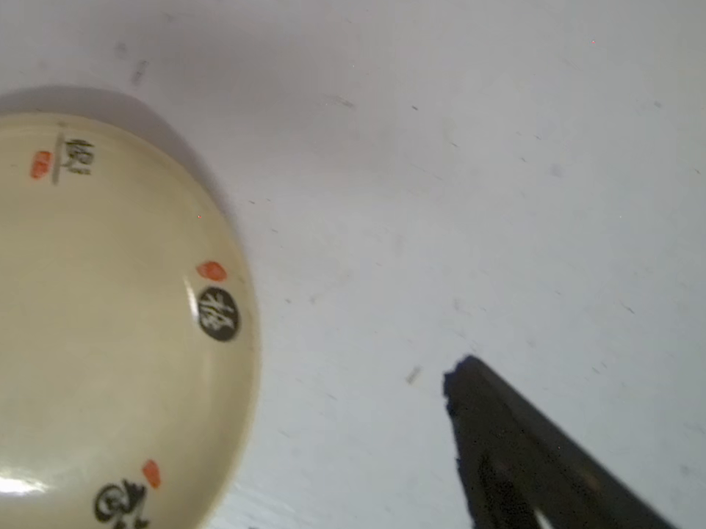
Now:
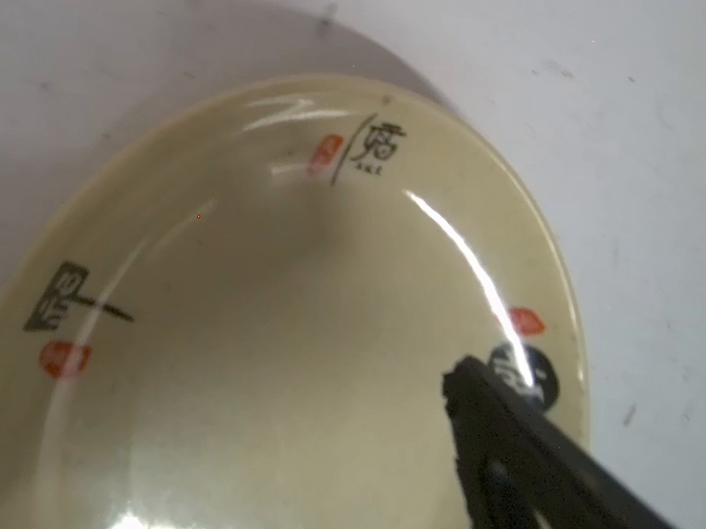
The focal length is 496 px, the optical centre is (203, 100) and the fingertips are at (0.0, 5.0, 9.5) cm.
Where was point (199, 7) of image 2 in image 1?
[46, 68]
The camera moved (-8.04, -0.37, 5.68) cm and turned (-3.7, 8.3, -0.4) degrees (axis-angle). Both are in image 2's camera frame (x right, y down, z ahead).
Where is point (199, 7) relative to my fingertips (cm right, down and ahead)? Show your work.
In image 1: (46, 68)
Lens distortion: small
With the camera's turn undone = (46, 68) rotated by (3.7, -8.3, 0.4) degrees = (-38, 31)
Shift in x = -38 - 199 = -237 px
Pixels from centre = -38 - 203 = -241 px
Depth = (focal length * move right - pixels from centre * move ahead) / shift = (496 * (-8.04) - (-241) * 5.68) / (-237) = (-3987.84 - (-1368.88)) / (-237) = -2618.96 / (-237) = 11.1 cm
Right of the camera = (x - centre x) * depth / focal length = (199 - 203) * 11.1 / 496 = -0.1 cm
Down from the camera = (y - centre y) * depth / focal length = (7 - 100) * 11.1 / 496 = -2.1 cm
Offset = (right, down, depth) - fingertips = (-0.1, -2.1, 11.1) - (0.0, 5.0, 9.5) = (-0.1, -7.1, 1.6) cm
Is that point where the fingertips would close? no
